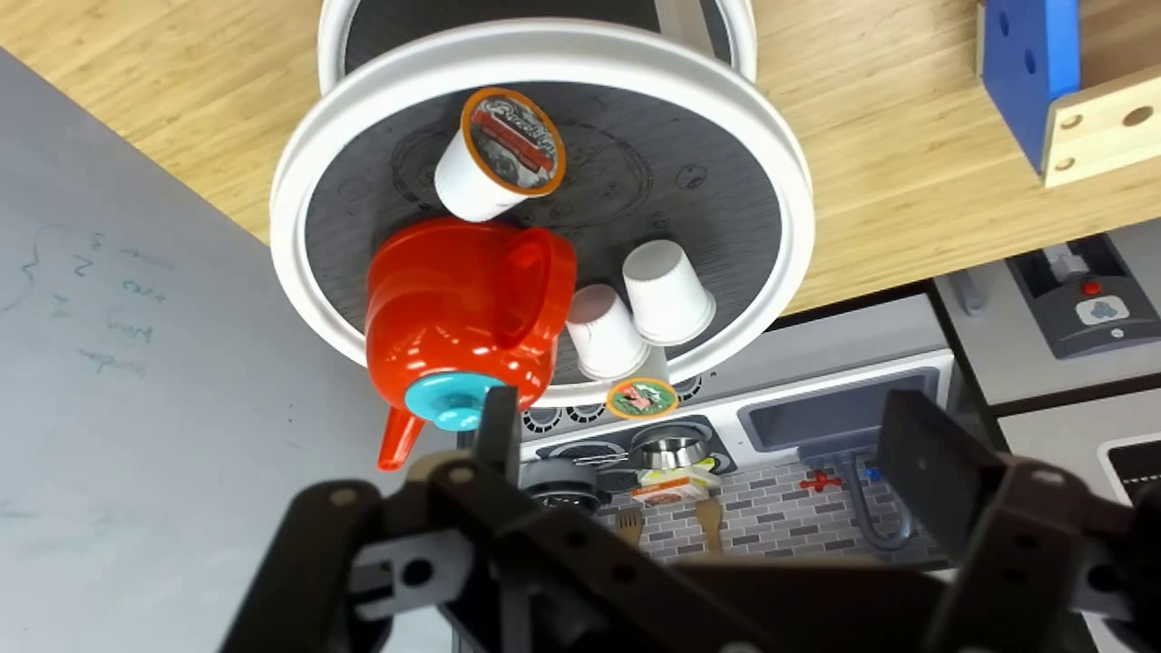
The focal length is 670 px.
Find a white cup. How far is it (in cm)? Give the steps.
Location: (675, 307)
Endpoints: (635, 248), (690, 339)
Size in the image = √((690 - 635)² + (339 - 248)²) = 106 px
Actual size ≈ 6.0 cm
Distance = focal length · actual size / size in the image = 670 · 6.0 / 106 = 37.9 cm
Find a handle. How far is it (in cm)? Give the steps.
Location: (538, 268)
Endpoints: (518, 346), (548, 231)
Size in the image = √((548 - 518)² + (346 - 231)²) = 119 px
Actual size ≈ 5.5 cm
Distance = focal length · actual size / size in the image = 670 · 5.5 / 119 = 31.0 cm
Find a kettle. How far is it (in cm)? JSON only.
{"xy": [469, 282], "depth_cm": 32.7}
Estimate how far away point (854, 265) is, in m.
0.691
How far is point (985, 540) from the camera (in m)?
0.092
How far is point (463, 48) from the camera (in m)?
0.267
